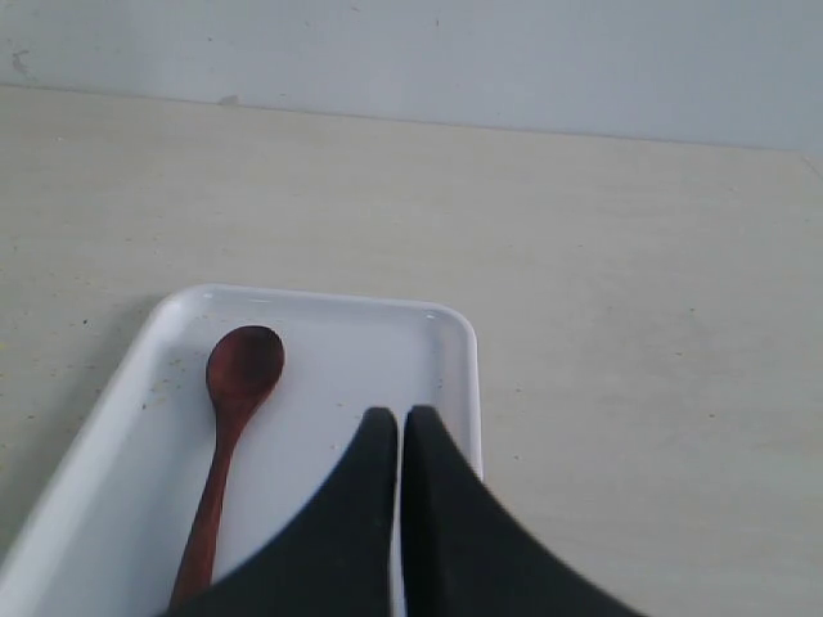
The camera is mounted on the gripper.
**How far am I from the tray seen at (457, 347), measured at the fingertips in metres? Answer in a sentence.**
From the fingertips, the distance to the tray seen at (457, 347) comes to 0.288 m.

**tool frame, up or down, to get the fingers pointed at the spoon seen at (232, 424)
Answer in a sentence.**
To aim directly at the spoon seen at (232, 424), the end effector must shift, in its own frame, down.

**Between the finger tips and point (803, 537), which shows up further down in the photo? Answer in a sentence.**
Point (803, 537) is further down in the photo.

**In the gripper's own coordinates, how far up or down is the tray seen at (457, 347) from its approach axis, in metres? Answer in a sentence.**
The up/down offset of the tray seen at (457, 347) from the tool axis, in the tool frame, is 0.109 m down.

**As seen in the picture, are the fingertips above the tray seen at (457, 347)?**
No.

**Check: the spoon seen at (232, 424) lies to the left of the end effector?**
yes

